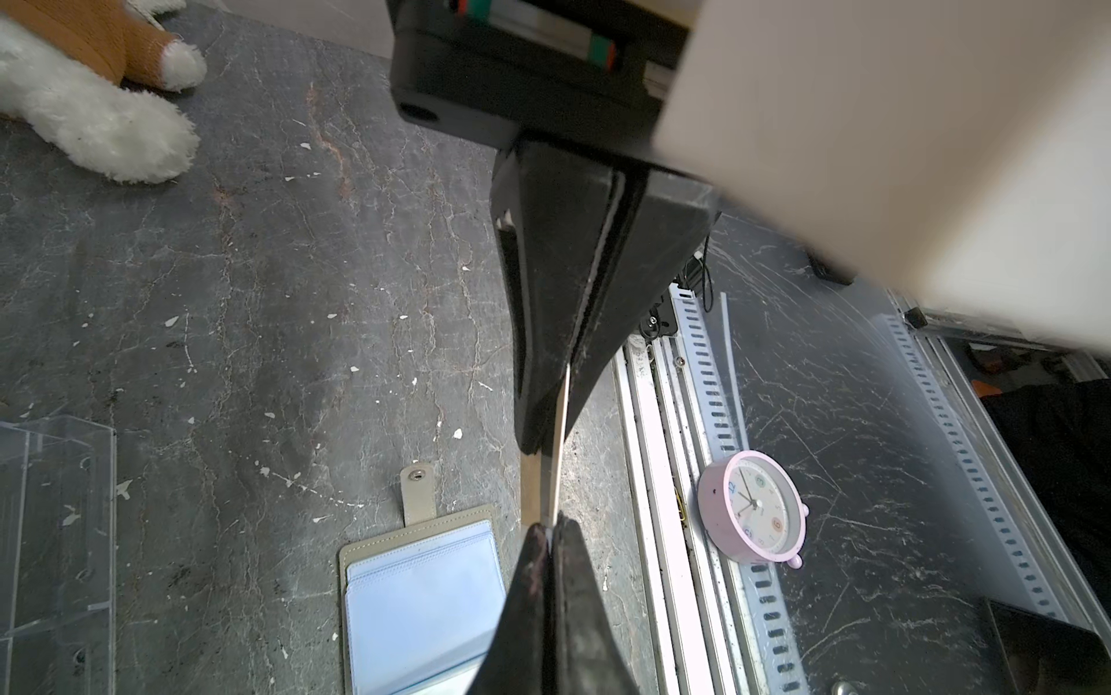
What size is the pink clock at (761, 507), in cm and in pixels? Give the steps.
Real size ≈ 9.7 cm
Edges: (698, 501), (808, 513)
Size in the image = √((808 - 698)² + (513 - 501)²) = 111 px
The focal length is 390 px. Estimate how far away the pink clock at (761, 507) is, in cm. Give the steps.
Depth = focal length × real size / size in the image = 390 × 9.7 / 111 = 34.1 cm
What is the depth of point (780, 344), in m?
0.494
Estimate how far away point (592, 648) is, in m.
0.062
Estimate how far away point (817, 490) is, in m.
0.407
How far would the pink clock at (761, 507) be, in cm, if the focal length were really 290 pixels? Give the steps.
Depth = focal length × real size / size in the image = 290 × 9.7 / 111 = 25.3 cm
